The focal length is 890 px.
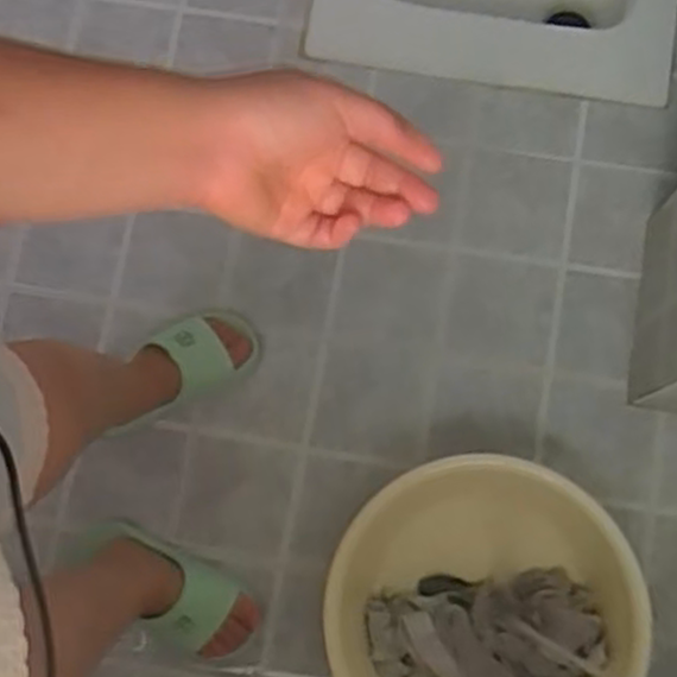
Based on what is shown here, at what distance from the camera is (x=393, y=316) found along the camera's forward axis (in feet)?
3.89

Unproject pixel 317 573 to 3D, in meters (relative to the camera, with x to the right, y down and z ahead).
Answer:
(-0.025, 0.292, 1.121)

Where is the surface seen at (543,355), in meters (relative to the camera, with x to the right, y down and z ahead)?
(0.266, 0.022, 1.147)

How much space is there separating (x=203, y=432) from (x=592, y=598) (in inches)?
20.55

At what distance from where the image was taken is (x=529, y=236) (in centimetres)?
115.5

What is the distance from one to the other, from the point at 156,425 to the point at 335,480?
24.4 centimetres

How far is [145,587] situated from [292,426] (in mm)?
268

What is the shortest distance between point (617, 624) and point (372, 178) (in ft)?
2.44

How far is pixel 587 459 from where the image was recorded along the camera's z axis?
1103 millimetres

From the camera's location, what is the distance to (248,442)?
1154 millimetres

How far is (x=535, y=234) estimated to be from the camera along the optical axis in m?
1.15

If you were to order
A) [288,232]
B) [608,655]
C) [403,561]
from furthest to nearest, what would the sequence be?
[403,561]
[608,655]
[288,232]

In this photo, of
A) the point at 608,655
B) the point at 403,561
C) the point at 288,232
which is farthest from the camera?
the point at 403,561

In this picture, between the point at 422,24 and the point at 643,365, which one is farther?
the point at 422,24

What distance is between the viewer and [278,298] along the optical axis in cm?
120.2

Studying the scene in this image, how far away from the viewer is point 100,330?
1.19 meters

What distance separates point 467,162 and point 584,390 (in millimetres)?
332

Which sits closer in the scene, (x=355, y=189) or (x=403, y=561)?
(x=355, y=189)

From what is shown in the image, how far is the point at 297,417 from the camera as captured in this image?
115.6 centimetres

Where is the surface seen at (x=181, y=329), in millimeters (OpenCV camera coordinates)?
(-198, -12, 1131)

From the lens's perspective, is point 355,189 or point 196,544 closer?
point 355,189

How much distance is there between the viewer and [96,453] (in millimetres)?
1130

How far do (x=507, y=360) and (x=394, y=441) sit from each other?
0.18 metres
